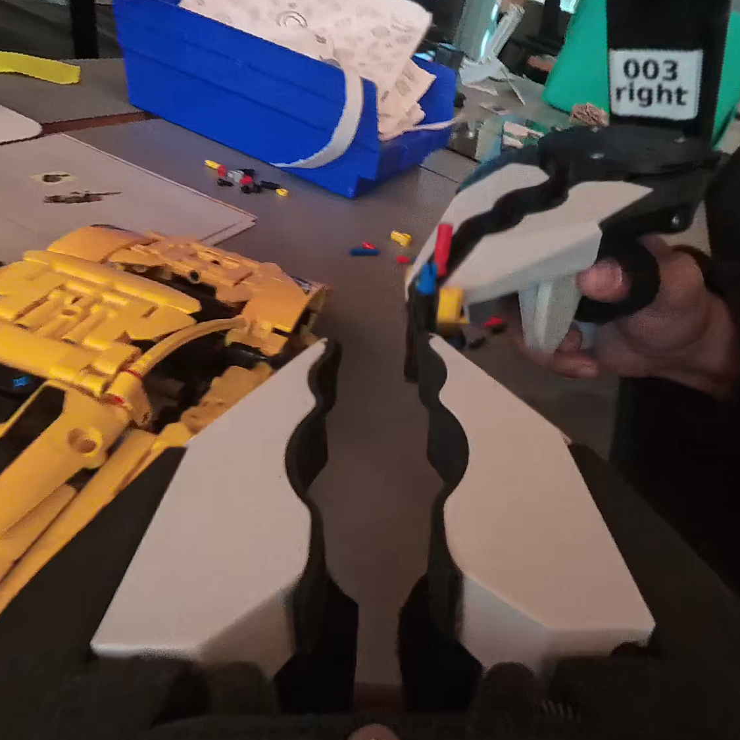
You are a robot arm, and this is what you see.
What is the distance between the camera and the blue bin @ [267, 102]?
Approximately 48.5 cm.
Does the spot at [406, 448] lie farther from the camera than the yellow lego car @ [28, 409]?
Yes
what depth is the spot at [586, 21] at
Looks like 117.1 cm.
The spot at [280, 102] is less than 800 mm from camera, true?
Yes
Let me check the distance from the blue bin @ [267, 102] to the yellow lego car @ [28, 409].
About 41.6 cm.
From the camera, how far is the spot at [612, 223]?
18.2 cm, roughly.
